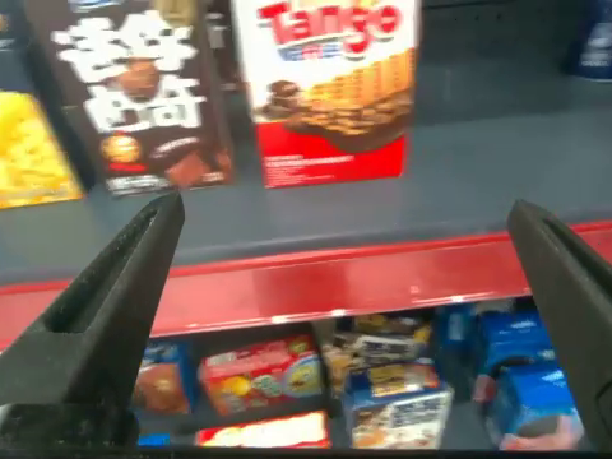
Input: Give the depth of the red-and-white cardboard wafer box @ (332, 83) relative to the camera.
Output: 9.9 inches
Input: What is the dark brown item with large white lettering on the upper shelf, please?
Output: A snack box.
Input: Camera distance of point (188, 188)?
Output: 11.8 inches
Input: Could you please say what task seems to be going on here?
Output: A gripper seems to be reaching toward store-style shelves of packaged snacks, perhaps to pick or place an item.
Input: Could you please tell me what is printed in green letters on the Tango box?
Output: The Tango lettering is red, not green.
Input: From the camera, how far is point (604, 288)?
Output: 3.4 inches
